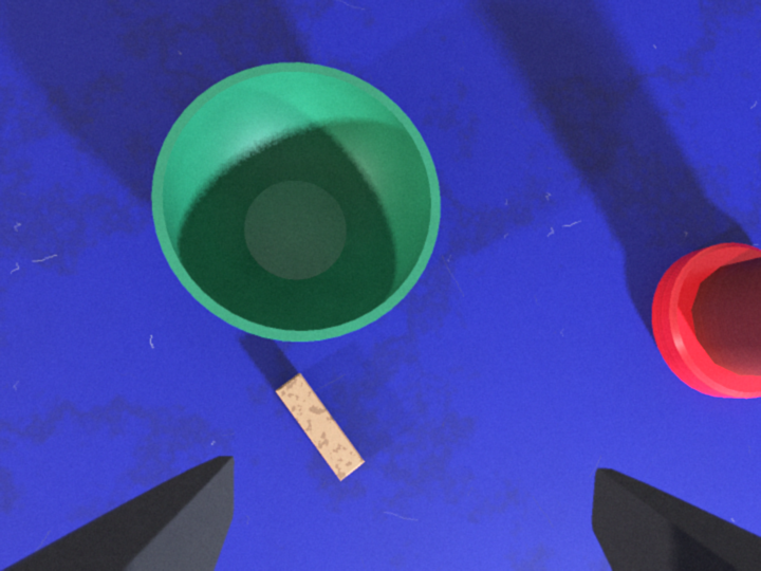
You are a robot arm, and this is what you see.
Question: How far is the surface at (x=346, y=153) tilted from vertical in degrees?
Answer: ~38 degrees

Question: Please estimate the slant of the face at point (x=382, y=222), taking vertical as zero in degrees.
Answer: ~39 degrees

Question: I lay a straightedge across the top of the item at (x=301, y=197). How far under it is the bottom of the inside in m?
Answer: ~0.06 m

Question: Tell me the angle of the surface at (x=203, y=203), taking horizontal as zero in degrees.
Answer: ~56 degrees

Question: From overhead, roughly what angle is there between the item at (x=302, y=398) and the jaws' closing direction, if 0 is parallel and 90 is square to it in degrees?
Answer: ~51 degrees

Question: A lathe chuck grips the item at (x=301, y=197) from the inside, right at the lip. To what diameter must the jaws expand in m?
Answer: ~0.12 m

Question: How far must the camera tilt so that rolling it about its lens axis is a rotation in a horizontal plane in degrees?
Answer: ~13 degrees

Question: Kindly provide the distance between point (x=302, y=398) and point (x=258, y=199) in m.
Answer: ~0.11 m

